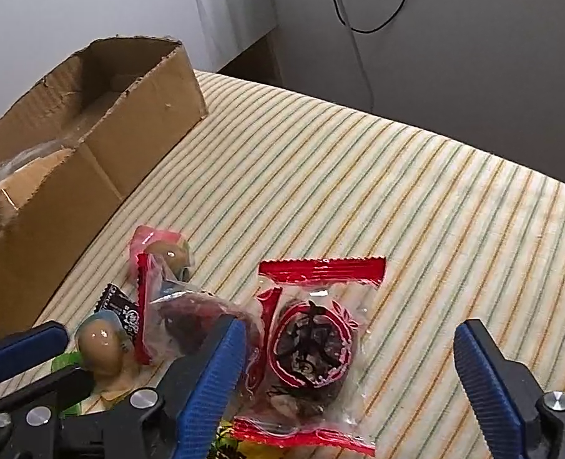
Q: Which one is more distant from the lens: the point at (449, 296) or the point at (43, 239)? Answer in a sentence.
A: Between the point at (449, 296) and the point at (43, 239), the greater distance from the camera belongs to the point at (43, 239).
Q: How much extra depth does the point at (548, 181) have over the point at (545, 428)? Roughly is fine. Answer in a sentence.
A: Seen from the camera, the point at (548, 181) lies further off than the point at (545, 428) by about 0.13 metres.
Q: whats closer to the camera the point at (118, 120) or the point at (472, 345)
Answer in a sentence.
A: Looking at the point at (118, 120) and the point at (472, 345), what sits nearer the lens is the point at (472, 345).
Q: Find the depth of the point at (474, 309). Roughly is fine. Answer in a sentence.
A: The camera sees the point at (474, 309) at a depth of 0.16 metres.
